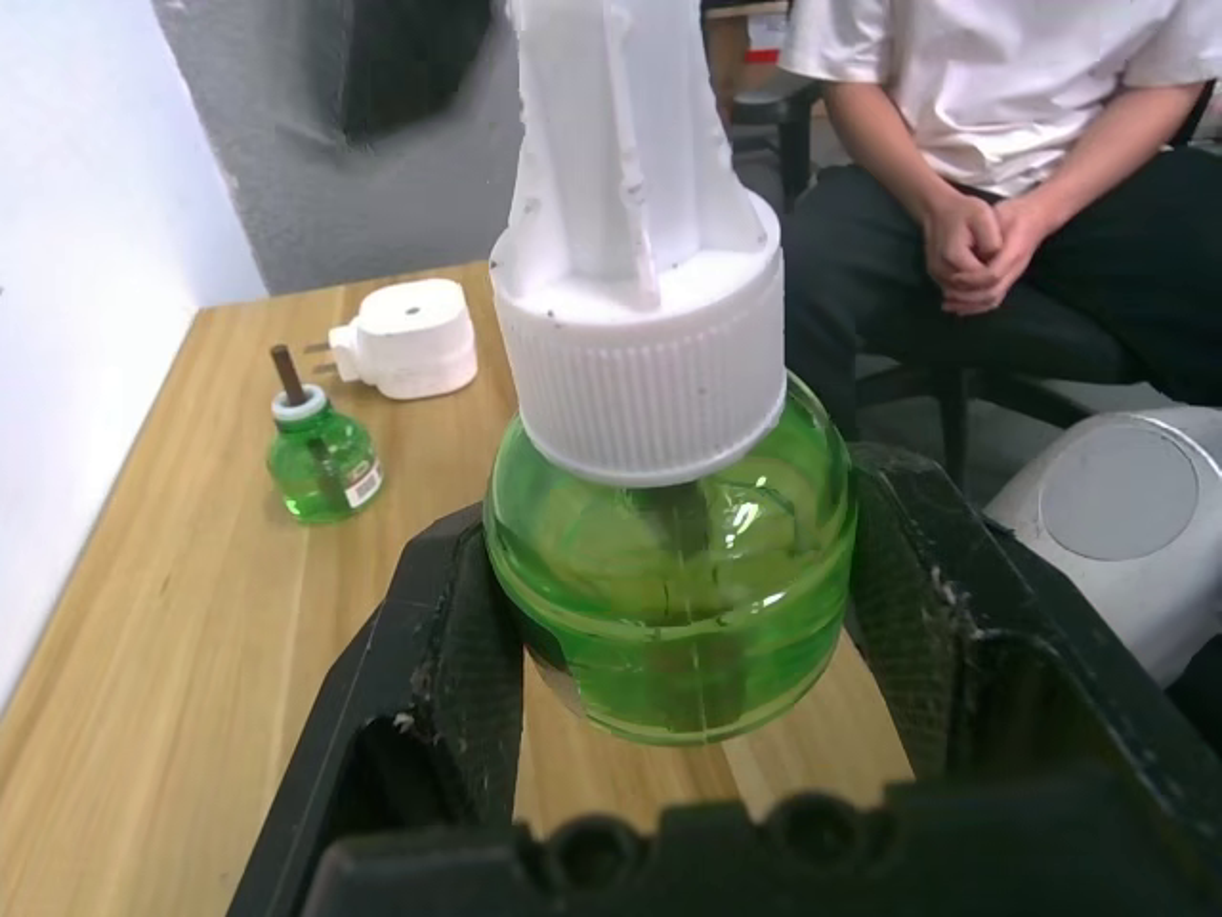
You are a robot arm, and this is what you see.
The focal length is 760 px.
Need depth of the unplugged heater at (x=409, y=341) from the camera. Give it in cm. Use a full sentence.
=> Along the camera's viewing axis, the unplugged heater at (x=409, y=341) is 37.6 centimetres out.
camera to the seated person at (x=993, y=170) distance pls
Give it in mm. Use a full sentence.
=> From the viewpoint of this photo, the seated person at (x=993, y=170) is 852 millimetres away.
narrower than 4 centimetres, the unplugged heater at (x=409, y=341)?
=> No.
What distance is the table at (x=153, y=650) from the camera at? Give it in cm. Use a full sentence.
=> The table at (x=153, y=650) lies at roughly 27.9 centimetres from the camera.
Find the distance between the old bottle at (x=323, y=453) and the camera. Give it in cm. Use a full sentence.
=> Looking through the camera, the old bottle at (x=323, y=453) is about 31.4 centimetres away.
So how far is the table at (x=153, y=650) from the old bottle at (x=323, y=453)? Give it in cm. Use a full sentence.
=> The distance from the table at (x=153, y=650) to the old bottle at (x=323, y=453) is 9.7 centimetres.
